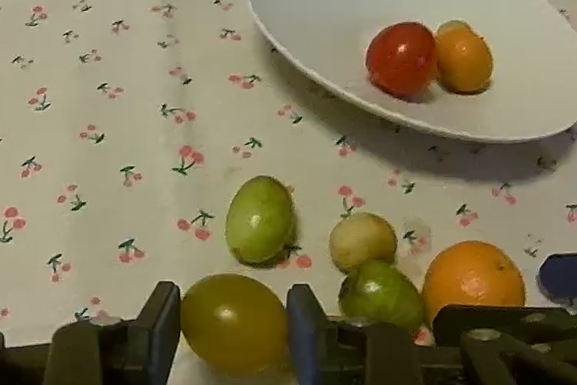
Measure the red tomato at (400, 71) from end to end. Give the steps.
Real size ≈ 3.7 cm
Opposite edges: (400, 23), (400, 97)
Size in the image = 97 − 23 = 74 px
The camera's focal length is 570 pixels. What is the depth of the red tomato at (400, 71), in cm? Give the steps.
Depth = focal length × real size / size in the image = 570 × 3.7 / 74 = 28.5 cm
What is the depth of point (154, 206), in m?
0.246
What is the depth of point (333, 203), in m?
0.255
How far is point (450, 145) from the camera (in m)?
0.284
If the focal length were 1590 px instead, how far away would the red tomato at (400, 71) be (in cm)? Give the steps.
Depth = focal length × real size / size in the image = 1590 × 3.7 / 74 = 79.5 cm
